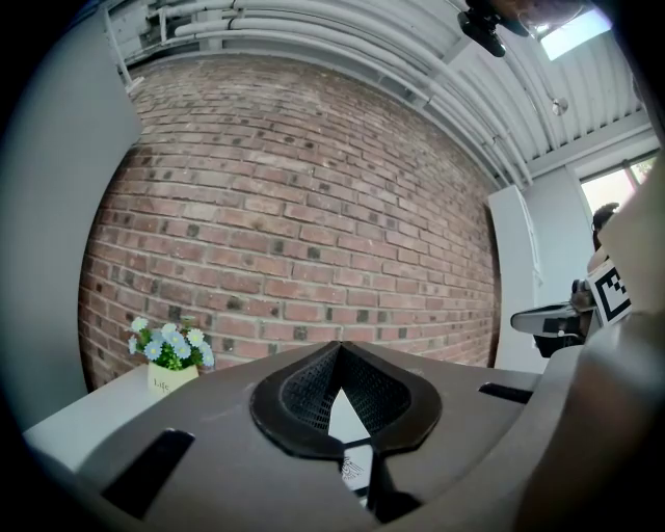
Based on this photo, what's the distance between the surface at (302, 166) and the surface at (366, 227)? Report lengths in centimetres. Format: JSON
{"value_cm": 30.7}
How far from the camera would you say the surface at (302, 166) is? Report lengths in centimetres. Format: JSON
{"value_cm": 48.9}
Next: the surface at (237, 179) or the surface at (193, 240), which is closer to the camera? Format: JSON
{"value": "surface at (193, 240)"}
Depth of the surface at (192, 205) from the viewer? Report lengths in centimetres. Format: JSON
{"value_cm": 35.7}
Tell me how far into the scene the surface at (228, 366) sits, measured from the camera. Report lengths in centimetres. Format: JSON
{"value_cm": 33.7}
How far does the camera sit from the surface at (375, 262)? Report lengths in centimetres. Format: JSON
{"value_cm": 53.2}
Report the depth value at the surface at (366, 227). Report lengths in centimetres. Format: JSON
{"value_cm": 53.7}
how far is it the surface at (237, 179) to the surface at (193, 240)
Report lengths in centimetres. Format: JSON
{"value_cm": 22.7}
